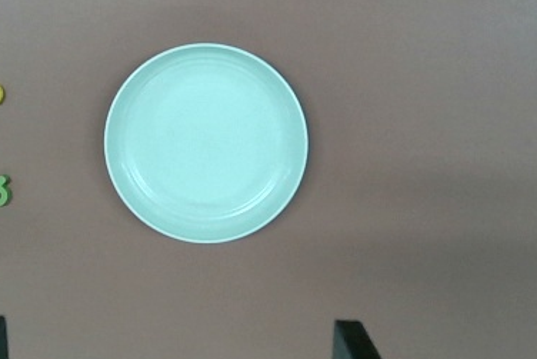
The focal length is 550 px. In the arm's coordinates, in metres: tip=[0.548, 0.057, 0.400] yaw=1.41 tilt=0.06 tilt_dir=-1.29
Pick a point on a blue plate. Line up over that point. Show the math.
Blue plate: at (206, 125)
Where the gripper would land: (218, 134)
Offset right in the picture ≈ -0.012 m
Offset up in the picture ≈ 0.009 m
Picture right, in the arm's axes = (cos(yaw), sin(yaw)) = (cos(1.41), sin(1.41)) = (0.160, 0.987)
Picture up, in the arm's axes = (-sin(yaw), cos(yaw)) = (-0.987, 0.160)
Move = offset right × picture right + offset up × picture up = -0.012 × (0.160, 0.987) + 0.009 × (-0.987, 0.160) = (-0.011, -0.010) m
New position = tip + move = (0.548, 0.057) + (-0.011, -0.010) = (0.537, 0.047) m
Length of the move = √((-0.011)² + (-0.010)²) = 0.015 m
Lined up to begin with (within 0.02 m)? 0.015 < 0.02, so yes
